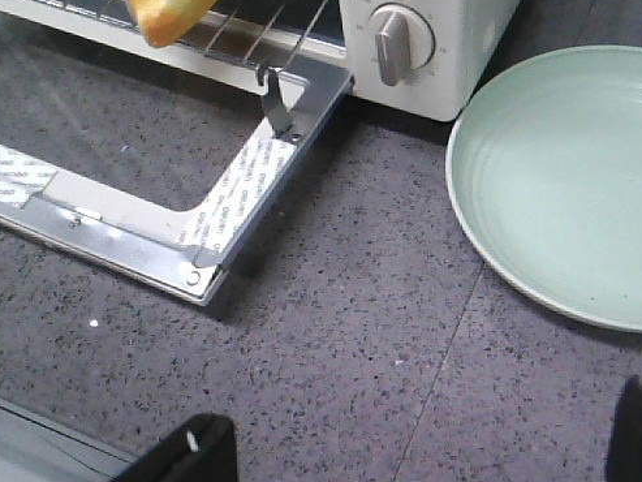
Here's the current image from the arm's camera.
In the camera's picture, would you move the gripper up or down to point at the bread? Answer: up
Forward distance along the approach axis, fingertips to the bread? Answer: about 9.6 in
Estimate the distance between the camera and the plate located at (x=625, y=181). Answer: about 14.6 in
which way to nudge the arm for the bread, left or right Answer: left
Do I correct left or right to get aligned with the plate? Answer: right
